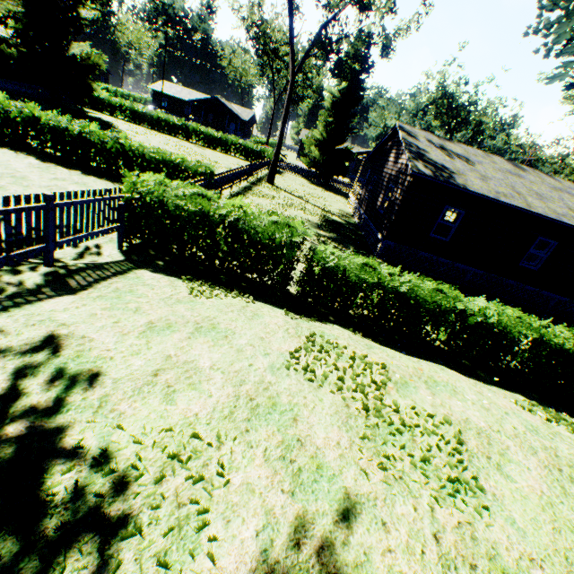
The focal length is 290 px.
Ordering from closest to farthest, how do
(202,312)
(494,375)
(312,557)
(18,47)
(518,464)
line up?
(312,557), (518,464), (202,312), (494,375), (18,47)

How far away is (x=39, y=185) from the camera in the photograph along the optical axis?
1070 cm

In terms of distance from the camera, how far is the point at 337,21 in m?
22.5

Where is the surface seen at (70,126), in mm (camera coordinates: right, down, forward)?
(-10094, -7461, 13375)

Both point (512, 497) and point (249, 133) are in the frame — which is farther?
point (249, 133)

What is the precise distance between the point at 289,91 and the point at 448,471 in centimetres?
2691

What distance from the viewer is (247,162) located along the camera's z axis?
3541 centimetres

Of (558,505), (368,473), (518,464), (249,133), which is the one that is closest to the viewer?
(368,473)

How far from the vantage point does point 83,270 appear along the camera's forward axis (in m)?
6.36

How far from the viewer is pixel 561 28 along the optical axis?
405 inches

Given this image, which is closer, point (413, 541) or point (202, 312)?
point (413, 541)

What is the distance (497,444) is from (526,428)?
3.37 ft

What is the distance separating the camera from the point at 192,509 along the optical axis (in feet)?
7.59

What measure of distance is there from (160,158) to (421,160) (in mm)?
12356

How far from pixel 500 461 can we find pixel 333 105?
1458 inches

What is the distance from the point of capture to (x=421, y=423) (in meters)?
3.82

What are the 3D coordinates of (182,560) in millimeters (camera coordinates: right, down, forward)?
(-730, 1915, 2006)

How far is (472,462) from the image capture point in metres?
3.43

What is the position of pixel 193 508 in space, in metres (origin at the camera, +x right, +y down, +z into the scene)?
(-0.76, 1.80, 2.32)

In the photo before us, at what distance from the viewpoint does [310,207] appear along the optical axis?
22.3 metres

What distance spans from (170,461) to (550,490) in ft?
13.9

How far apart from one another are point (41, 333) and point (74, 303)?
1054 millimetres

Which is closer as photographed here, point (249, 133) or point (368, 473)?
point (368, 473)
